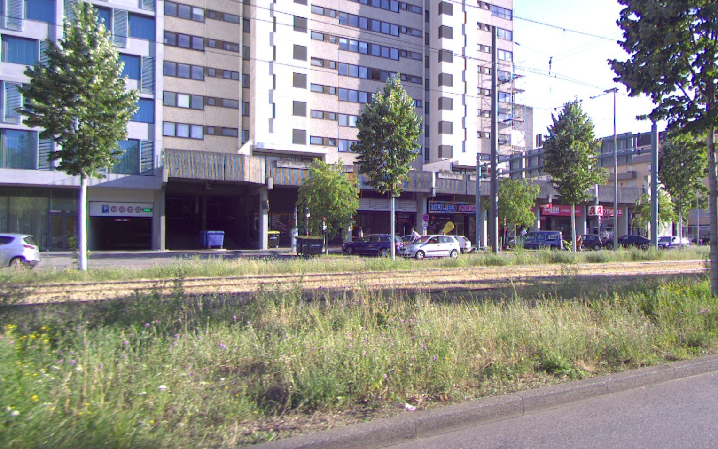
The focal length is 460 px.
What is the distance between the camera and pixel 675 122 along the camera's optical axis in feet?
24.8

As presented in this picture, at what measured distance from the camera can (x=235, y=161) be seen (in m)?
32.4

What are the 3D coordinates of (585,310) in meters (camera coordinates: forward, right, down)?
(7.37, 3.70, 1.34)

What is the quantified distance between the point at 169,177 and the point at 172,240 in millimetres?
5478

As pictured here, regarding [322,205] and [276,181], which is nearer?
[322,205]

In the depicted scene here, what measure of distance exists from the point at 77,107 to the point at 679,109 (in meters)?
14.1

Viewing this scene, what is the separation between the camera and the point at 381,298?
758 cm

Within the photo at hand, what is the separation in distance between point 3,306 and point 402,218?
43998 mm

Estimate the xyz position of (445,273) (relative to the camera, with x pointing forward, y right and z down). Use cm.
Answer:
(1295, 246, 133)

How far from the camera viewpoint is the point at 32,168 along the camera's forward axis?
99.0 feet

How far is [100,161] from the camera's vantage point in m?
13.3

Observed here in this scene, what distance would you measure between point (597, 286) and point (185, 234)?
132 feet

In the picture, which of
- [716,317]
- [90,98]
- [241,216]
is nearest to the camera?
[716,317]

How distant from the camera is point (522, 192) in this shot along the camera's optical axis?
38522mm

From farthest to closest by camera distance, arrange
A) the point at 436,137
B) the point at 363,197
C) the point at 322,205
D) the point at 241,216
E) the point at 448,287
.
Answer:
the point at 436,137
the point at 241,216
the point at 363,197
the point at 322,205
the point at 448,287

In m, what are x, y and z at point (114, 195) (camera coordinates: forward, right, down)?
(34.06, -17.46, -2.03)

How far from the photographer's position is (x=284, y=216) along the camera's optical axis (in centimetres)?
4296

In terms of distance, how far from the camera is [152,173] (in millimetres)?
32912

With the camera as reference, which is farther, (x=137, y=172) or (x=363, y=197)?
(x=363, y=197)

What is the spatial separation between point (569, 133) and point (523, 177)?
1829 cm

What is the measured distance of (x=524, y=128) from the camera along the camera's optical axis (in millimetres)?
73337

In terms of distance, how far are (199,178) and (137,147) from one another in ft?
22.3

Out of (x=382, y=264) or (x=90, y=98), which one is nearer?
(x=90, y=98)
